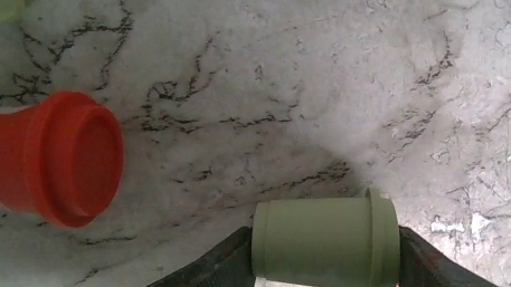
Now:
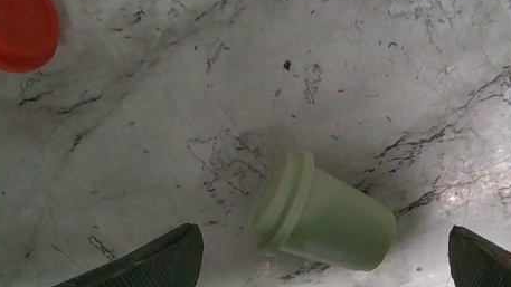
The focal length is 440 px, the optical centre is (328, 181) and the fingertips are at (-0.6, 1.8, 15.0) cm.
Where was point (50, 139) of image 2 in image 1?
[61, 266]
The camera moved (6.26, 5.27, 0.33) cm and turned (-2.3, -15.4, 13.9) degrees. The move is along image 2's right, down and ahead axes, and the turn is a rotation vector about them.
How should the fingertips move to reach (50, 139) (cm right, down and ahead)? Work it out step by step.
Match in image 1: (61, 266)
Lens distortion: small
Without the rotation = (61, 266) rotated by (2.3, 15.4, -13.9) degrees = (226, 281)
Shift in x = 226 - 50 = 176 px
Pixels from centre = 226 - 328 = -102 px
Depth = (focal length * move right - pixels from centre * move ahead) / shift = (440 * 6.26 - (-102) * 0.33) / 176 = (2754.4 - (-33.66)) / 176 = 2788.06 / 176 = 15.8 cm
Right of the camera = (x - centre x) * depth / focal length = (50 - 328) * 15.8 / 440 = -10.0 cm
Down from the camera = (y - centre y) * depth / focal length = (139 - 181) * 15.8 / 440 = -1.5 cm
From the fingertips = (right, down, depth) - fingertips = (-10.0, -1.5, 15.8) - (-0.6, 1.8, 15.0) = (-9.4, -3.3, 0.8) cm
Between the fingers? no
